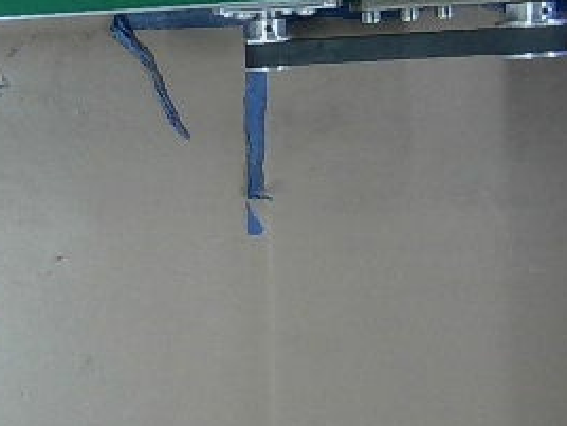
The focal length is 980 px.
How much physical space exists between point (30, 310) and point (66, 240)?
0.038 meters

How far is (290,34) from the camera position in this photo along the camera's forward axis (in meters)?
0.404

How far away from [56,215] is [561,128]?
0.235 m

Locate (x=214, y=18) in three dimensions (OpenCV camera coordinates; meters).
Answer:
(-0.031, -0.088, 0.442)

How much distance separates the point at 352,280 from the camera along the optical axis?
47.2cm

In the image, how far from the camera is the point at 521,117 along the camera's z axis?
1.532ft

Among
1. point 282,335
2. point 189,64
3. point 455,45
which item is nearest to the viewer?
point 455,45

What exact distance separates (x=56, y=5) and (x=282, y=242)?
6.37 inches

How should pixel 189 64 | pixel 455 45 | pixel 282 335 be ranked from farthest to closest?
pixel 282 335 → pixel 189 64 → pixel 455 45

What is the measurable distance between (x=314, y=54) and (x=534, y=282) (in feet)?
0.534

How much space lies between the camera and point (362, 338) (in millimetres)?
478

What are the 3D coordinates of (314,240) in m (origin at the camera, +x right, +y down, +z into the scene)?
(0.014, 0.013, 0.467)

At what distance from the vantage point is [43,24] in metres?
0.433

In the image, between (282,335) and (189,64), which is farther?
(282,335)

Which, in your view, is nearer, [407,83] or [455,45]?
[455,45]

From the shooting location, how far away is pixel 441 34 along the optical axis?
15.28 inches

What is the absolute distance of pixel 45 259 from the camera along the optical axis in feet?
1.488

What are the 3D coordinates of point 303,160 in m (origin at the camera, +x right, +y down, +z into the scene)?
(0.009, -0.024, 0.459)

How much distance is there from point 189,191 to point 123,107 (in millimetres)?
50

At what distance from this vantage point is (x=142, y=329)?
465 millimetres

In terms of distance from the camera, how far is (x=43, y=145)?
1.455ft

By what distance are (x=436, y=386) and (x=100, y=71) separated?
217 millimetres
